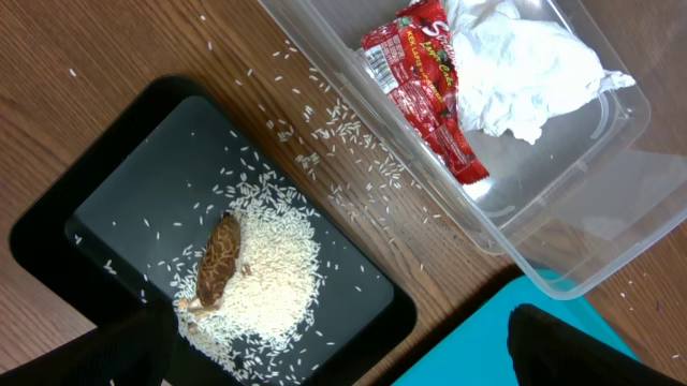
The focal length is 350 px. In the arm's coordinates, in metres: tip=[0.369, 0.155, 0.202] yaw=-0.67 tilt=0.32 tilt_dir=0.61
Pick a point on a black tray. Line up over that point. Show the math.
Black tray: pixel (103, 193)
Spot straight below the gripper: (322, 198)
Offset right in the picture ≈ -0.178 m
Offset up in the picture ≈ 0.006 m
Picture right, in the arm's axes = (cos(yaw), sin(yaw)) = (cos(-0.67), sin(-0.67)) = (0.784, -0.621)
Picture up, in the arm's axes = (-sin(yaw), cos(yaw)) = (0.621, 0.784)
Move = offset right × picture right + offset up × picture up = -0.178 × (0.784, -0.621) + 0.006 × (0.621, 0.784) = (-0.136, 0.115) m
New position = tip + move = (0.369, 0.155) + (-0.136, 0.115) = (0.233, 0.270) m
Length of the move = √((-0.136)² + 0.115²) = 0.178 m
Lined up already (within 0.02 m)? 0.178 ≥ 0.02, so no
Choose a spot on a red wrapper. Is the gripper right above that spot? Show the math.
Red wrapper: pixel (409, 49)
Spot straight below the gripper: (322, 198)
Offset right in the picture ≈ 0.060 m
Offset up in the picture ≈ 0.113 m
Picture right, in the arm's axes = (cos(yaw), sin(yaw)) = (cos(-0.67), sin(-0.67)) = (0.784, -0.621)
Picture up, in the arm's axes = (-sin(yaw), cos(yaw)) = (0.621, 0.784)
Move = offset right × picture right + offset up × picture up = 0.060 × (0.784, -0.621) + 0.113 × (0.621, 0.784) = (0.117, 0.051) m
New position = tip + move = (0.369, 0.155) + (0.117, 0.051) = (0.486, 0.206) m
Length of the move = √(0.117² + 0.051²) = 0.128 m
Lined up (within 0.02 m)? 0.128 ≥ 0.02, so no
